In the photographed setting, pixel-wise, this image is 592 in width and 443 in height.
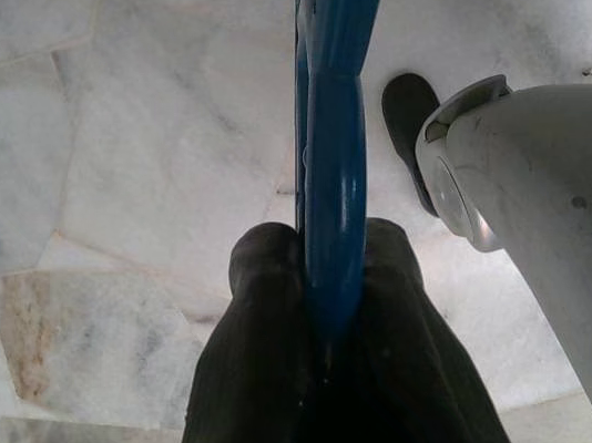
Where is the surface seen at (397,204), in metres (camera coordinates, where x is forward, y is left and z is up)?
(0.622, -0.141, 0.024)

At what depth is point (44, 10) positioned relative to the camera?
0.606m

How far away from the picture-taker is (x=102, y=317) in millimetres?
744

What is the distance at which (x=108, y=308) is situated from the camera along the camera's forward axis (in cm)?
73.7

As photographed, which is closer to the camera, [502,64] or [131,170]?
[502,64]

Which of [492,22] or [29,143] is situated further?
[29,143]

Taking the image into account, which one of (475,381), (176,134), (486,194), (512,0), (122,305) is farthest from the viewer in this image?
(122,305)

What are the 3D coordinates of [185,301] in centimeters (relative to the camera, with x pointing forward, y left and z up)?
(71.3, 17.8, -13.0)

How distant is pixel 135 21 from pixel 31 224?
1.210 feet

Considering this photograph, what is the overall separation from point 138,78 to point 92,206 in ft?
0.703

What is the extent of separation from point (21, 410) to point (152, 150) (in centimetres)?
60.6

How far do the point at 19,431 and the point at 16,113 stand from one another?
2.062 feet

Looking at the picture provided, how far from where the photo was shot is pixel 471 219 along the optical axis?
0.351 meters

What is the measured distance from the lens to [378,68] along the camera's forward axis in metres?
0.575

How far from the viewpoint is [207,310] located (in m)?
0.712

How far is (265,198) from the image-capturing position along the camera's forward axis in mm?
647

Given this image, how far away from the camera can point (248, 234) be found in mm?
89

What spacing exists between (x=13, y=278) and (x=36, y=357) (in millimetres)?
158

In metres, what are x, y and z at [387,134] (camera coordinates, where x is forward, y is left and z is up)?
(0.597, -0.122, 0.116)

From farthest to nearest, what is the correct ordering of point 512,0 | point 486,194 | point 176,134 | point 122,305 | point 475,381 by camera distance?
point 122,305
point 176,134
point 512,0
point 486,194
point 475,381

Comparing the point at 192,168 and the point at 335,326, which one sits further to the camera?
the point at 192,168

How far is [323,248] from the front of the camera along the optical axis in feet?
0.211

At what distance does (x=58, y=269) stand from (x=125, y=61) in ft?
1.193
